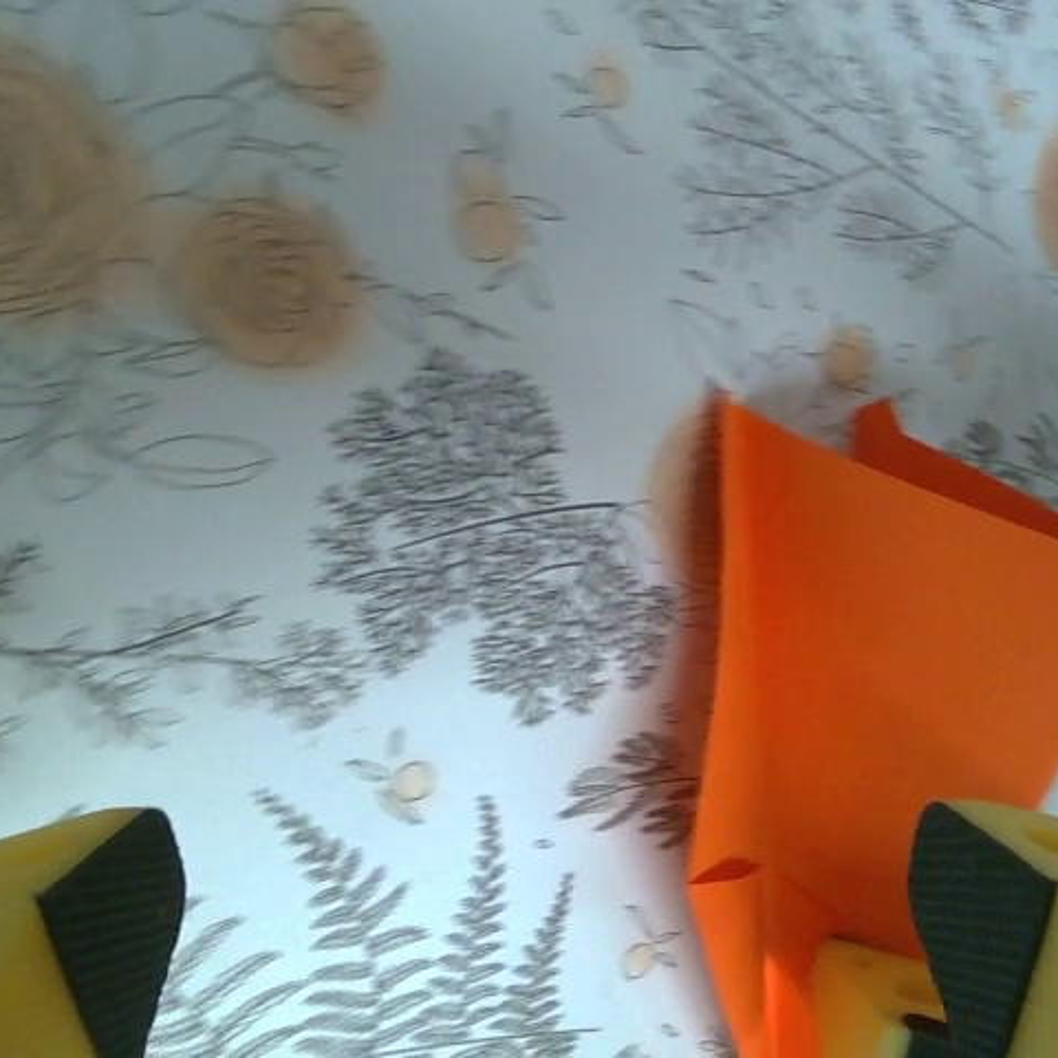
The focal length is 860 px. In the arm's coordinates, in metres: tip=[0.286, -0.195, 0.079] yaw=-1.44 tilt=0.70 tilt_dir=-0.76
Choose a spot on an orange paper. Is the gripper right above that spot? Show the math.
Orange paper: at (929, 629)
Where the gripper would land: (334, 718)
Offset right in the image ≈ 0.113 m
Offset up in the image ≈ 0.009 m
Image right, in the arm's axes = (cos(yaw), sin(yaw)) = (cos(-1.44), sin(-1.44)) = (0.130, -0.991)
Image up, in the arm's axes = (-sin(yaw), cos(yaw)) = (0.991, 0.130)
Move = offset right × image right + offset up × image up = 0.113 × (0.130, -0.991) + 0.009 × (0.991, 0.130) = (0.024, -0.111) m
Target = tip + move = (0.286, -0.195) + (0.024, -0.111) = (0.310, -0.306) m
Distance to move = √(0.024² + (-0.111)²) = 0.114 m
Lined up (within 0.02 m)? 0.114 ≥ 0.02, so no
